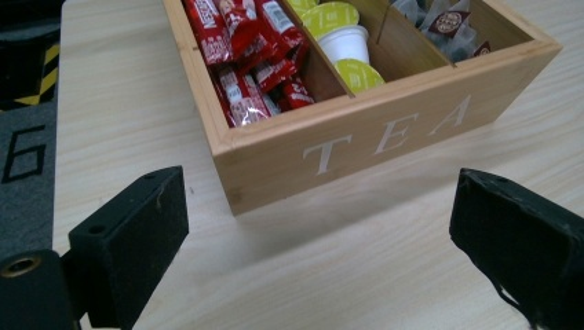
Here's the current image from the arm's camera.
Question: What's the depth to the red packets at (241, 41)?
[A] 0.046 metres
[B] 0.072 metres
[C] 0.177 metres
[D] 0.113 metres
Answer: C

Question: Does the spot at pixel (76, 267) lie farther from the camera than the box at (384, 129)?
[A] No
[B] Yes
Answer: A

Question: what depth is the spot at pixel (21, 117) at
[A] 1.029 metres
[B] 2.253 metres
[C] 4.934 metres
Answer: A

